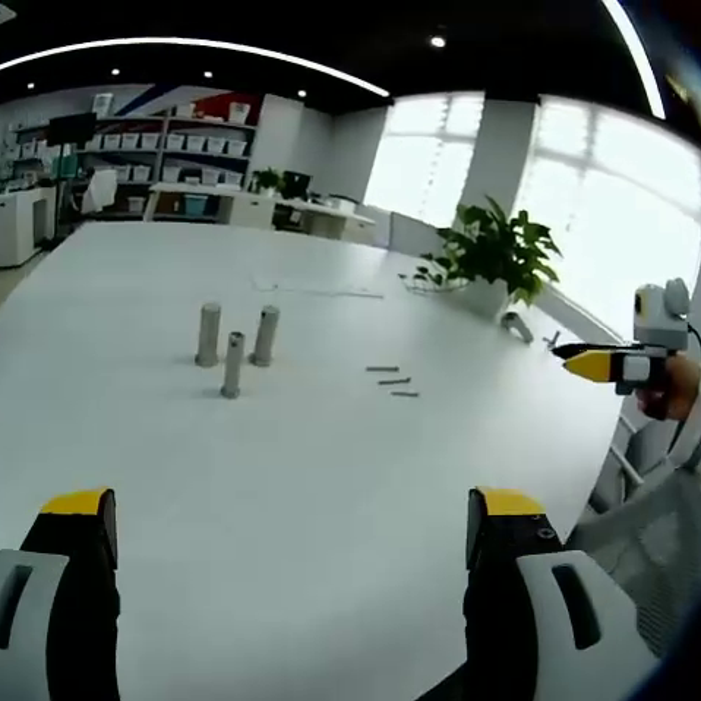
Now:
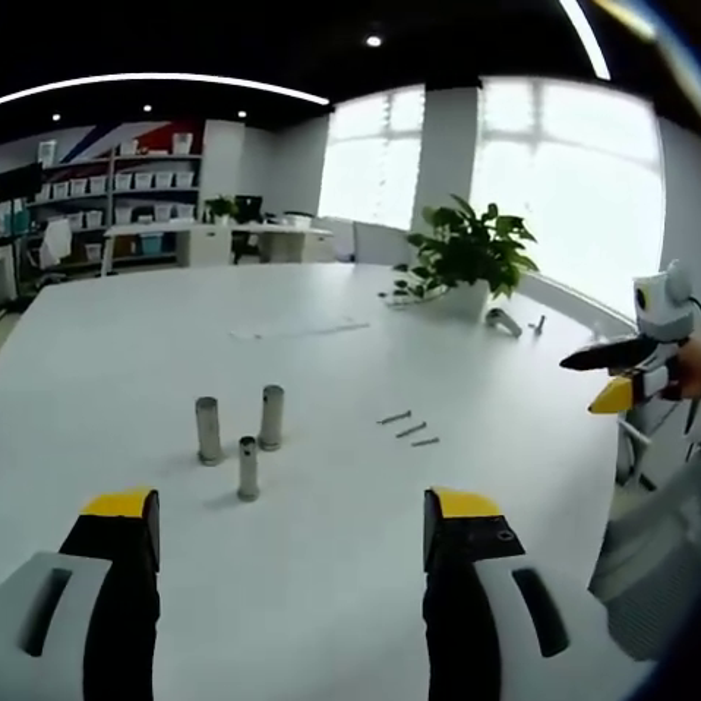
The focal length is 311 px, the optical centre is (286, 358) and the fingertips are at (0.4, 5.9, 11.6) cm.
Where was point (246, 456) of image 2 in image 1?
[232, 349]
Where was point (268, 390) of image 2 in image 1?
[267, 309]
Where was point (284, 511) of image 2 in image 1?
[258, 413]
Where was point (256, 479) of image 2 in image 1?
[238, 379]
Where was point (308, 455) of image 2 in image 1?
[292, 379]
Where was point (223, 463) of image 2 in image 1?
[215, 366]
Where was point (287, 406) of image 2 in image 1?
[280, 329]
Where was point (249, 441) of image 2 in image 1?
[238, 335]
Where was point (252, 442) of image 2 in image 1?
[241, 339]
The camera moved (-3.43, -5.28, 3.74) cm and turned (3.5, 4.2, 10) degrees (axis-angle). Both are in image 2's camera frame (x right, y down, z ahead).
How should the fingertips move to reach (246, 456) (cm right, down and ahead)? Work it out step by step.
Same point in image 1: (232, 349)
Lens distortion: small
With the camera's turn undone = (232, 349) rotated by (-3.5, -4.2, -10) degrees = (209, 380)
Parallax in y = 380 - 456 = -76 px
Pixels from centre = 380 - 358 = 22 px
Depth = (focal length · move down - pixels from centre · move ahead) / parallax = (311 · (-5.28) - 22 · 3.74) / (-76) = (-1642.08 - 82.28) / (-76) = -1724.36 / (-76) = 22.7 cm
Right of the camera ≈ -3.0 cm
Down from the camera ≈ 7.4 cm
From the fingertips = (right, down, depth) - fingertips = (-3.0, 7.4, 22.7) - (0.4, 5.9, 11.6) = (-3.4, 1.5, 11.1) cm
Between the fingers? no
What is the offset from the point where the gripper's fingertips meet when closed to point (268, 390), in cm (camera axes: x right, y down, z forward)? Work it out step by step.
Same point in image 1: (267, 309)
Lens distortion: small
With the camera's turn undone = (267, 309) rotated by (-3.5, -4.2, -10) degrees = (238, 334)
Parallax in y = 334 - 390 = -56 px
Pixels from centre = 334 - 358 = -24 px
Depth = (focal length · move down - pixels from centre · move ahead) / parallax = (311 · (-5.28) - (-24) · 3.74) / (-56) = (-1642.08 - (-89.76)) / (-56) = -1552.32 / (-56) = 27.7 cm
Right of the camera = (x - centre x) · depth / focal length = (268 - 286) · 27.7 / 311 = -1.6 cm
Down from the camera = (y - centre y) · depth / focal length = (390 - 358) · 27.7 / 311 = 2.9 cm
From the fingertips = (right, down, depth) - fingertips = (-1.6, 2.9, 27.7) - (0.4, 5.9, 11.6) = (-2.0, -3.0, 16.1) cm
Between the fingers? no
